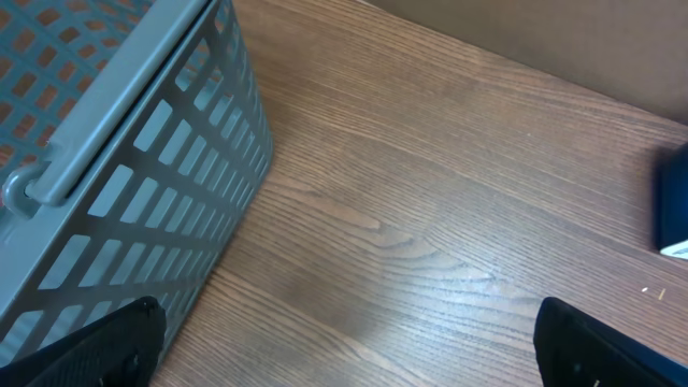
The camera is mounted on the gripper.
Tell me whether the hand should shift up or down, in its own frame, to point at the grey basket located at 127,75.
up
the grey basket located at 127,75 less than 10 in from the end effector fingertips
yep
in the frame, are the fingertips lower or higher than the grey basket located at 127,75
lower
